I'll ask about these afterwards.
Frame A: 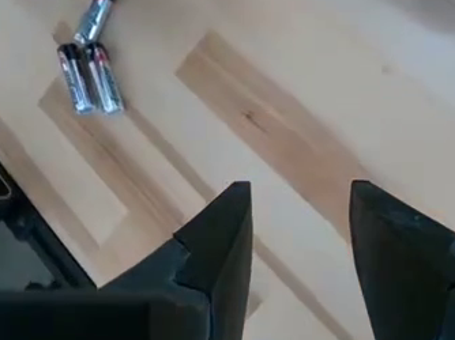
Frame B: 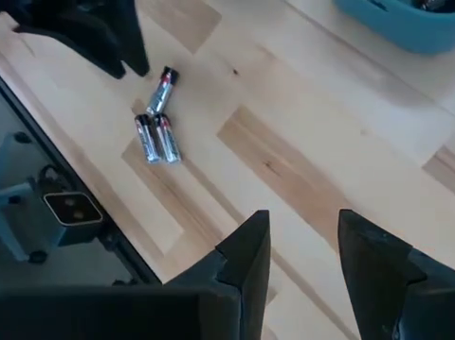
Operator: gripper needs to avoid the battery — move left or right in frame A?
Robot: right
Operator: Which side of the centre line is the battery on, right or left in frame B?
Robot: left
